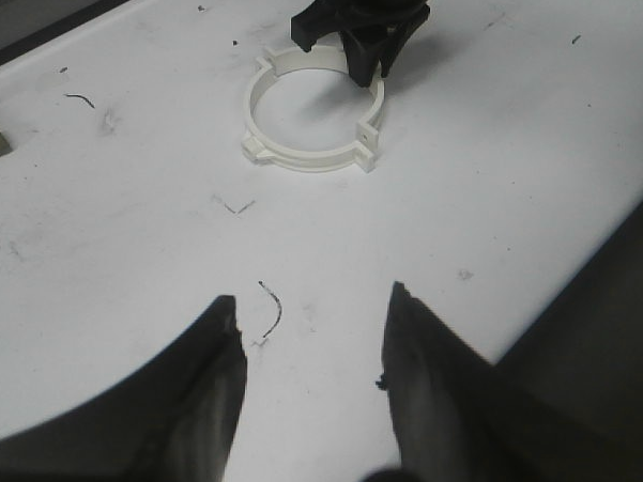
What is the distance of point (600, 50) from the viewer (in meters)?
0.494

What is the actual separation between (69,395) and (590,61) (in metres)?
0.511

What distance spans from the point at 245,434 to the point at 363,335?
0.098m

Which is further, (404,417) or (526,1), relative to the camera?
(526,1)

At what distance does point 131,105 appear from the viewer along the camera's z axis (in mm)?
463

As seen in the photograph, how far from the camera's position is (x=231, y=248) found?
0.393 metres

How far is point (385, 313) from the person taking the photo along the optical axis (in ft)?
1.196

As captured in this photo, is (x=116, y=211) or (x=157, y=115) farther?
(x=157, y=115)

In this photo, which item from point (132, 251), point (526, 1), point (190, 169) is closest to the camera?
point (132, 251)

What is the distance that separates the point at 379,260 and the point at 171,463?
322 mm

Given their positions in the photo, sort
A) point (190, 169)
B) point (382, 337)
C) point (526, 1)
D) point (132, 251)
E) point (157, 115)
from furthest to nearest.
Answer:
point (526, 1) → point (157, 115) → point (190, 169) → point (132, 251) → point (382, 337)

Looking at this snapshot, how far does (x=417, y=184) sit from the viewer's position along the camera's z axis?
1.379 feet

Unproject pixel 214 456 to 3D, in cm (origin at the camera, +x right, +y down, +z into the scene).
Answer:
(-1.8, 3.7, 9.3)

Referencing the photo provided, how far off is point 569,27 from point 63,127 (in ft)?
1.584

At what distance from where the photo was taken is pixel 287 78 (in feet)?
1.570

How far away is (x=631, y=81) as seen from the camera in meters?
0.473

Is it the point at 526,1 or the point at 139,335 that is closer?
the point at 139,335

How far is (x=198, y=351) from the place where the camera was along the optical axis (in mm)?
92

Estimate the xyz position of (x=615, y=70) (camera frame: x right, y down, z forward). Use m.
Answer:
(0.271, -0.158, 0.481)

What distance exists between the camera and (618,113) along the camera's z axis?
45.5 cm

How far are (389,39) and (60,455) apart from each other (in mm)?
410

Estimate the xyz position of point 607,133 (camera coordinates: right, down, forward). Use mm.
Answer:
(242, -92, 444)

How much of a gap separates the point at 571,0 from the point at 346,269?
386 millimetres
